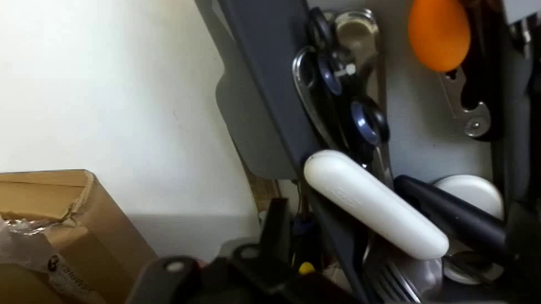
The real width of the white handle is roughly 2.5 centimetres.
Of the black scissors and the orange spoon, the camera is closer to the orange spoon.
The white handle is at a depth of 21.9 centimetres.
